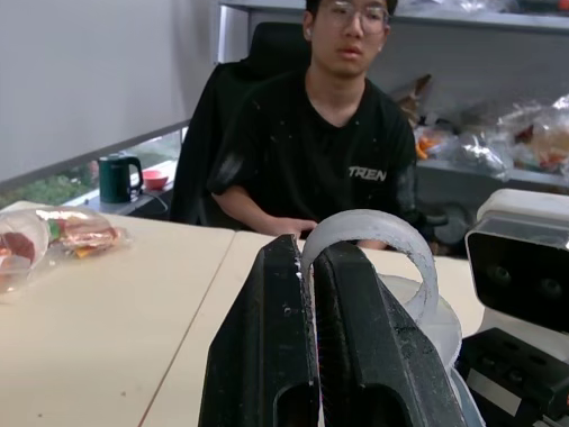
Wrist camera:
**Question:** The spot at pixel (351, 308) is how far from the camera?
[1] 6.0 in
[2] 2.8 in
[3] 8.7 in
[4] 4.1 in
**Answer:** [2] 2.8 in

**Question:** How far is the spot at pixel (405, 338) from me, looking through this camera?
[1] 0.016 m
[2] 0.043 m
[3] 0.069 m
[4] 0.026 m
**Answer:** [3] 0.069 m

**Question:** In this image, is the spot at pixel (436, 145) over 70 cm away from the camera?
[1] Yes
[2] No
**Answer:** [1] Yes

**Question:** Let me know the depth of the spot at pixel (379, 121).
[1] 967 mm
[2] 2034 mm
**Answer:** [1] 967 mm

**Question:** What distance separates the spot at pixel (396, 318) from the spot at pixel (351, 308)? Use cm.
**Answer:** 0.8 cm.

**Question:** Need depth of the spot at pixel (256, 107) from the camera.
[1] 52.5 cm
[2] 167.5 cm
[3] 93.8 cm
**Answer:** [3] 93.8 cm

